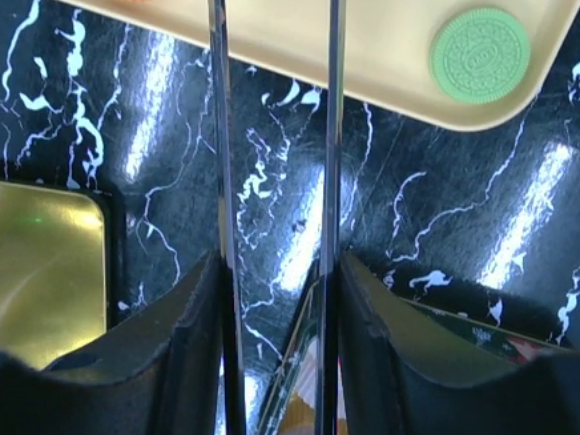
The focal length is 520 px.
Prompt: Determine whether point [407, 250] is located at a distance greater than 20 centimetres from the camera. Return a boolean.
Response: true

Prompt: Determine whether point [464, 200] is located at a distance greater than 60 centimetres from the camera. Return a boolean.
Response: false

Prompt: Determine whether point [41, 290] is located at a distance greater than 50 centimetres from the camera. Return a boolean.
Response: false

